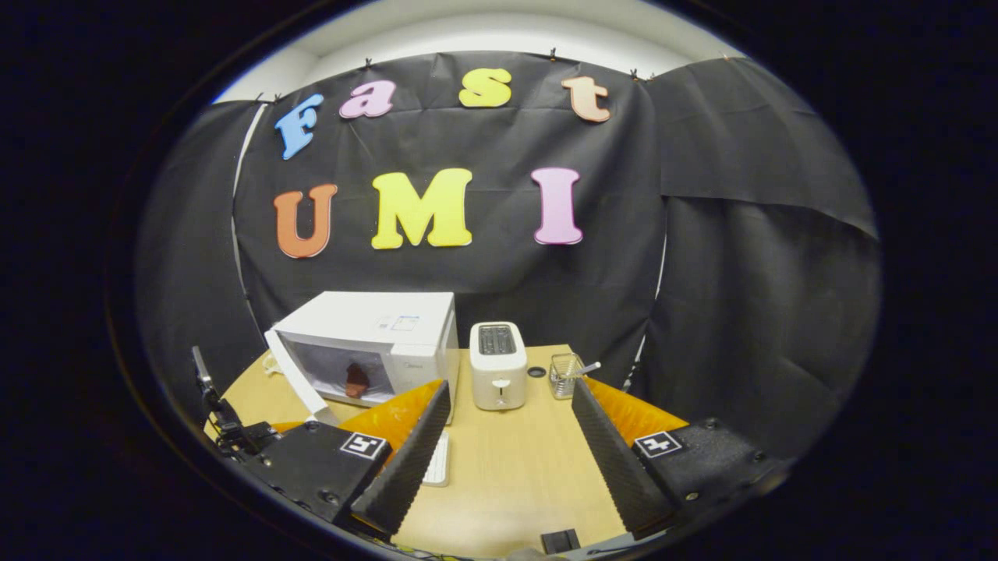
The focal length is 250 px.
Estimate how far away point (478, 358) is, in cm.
54.0
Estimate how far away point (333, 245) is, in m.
0.775
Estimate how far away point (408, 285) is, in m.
0.868
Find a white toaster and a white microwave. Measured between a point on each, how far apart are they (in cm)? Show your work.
White toaster: pixel (497, 349), depth ~ 59.3 cm
White microwave: pixel (376, 336), depth ~ 44.5 cm
Difference in the image plane ~ 24.8 cm
Depth difference = 59.3 - 44.5 = 14.8 cm
Distance = sqrt(difference in the image plane**2 + depth difference**2) = sqrt(24.8**2 + 14.8**2) = 28.9 cm
